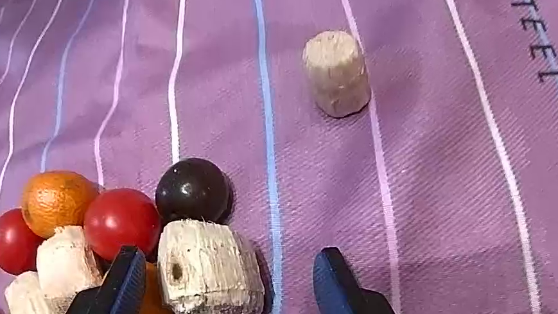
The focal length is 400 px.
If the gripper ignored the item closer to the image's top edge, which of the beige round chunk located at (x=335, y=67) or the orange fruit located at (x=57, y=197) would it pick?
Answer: The orange fruit.
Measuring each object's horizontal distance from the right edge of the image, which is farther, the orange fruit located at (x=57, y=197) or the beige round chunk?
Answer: The orange fruit.
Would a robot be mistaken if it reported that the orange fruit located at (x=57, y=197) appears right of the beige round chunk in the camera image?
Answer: Yes.
